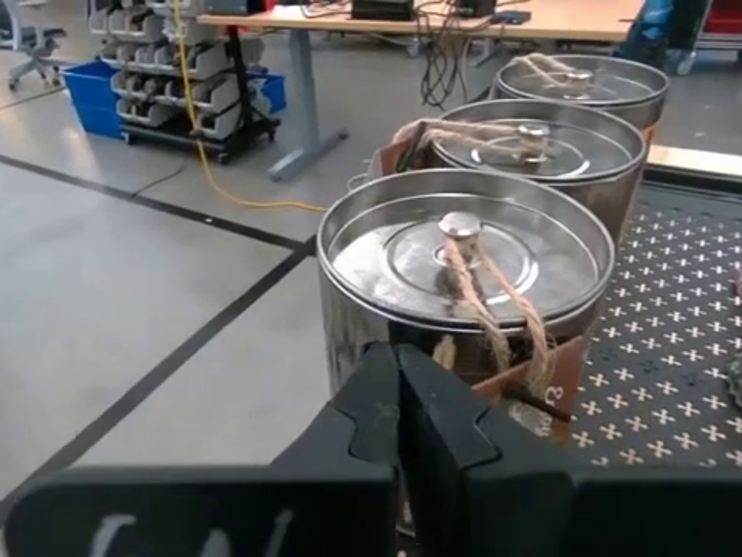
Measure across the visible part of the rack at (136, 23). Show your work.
Real size ~ 90.7 cm
Edges: (119, 98), (262, 54)
Apparent size = sqrt((262 - 119)**2 + (98 - 54)**2) = 150 px
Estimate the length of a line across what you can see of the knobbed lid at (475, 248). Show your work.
Real size ~ 7.1 cm
Edges: (319, 248), (612, 248)
Apparent size = 612 - 319 = 293 px
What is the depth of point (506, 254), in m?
0.125
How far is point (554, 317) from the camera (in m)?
0.105
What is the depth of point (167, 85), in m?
2.777
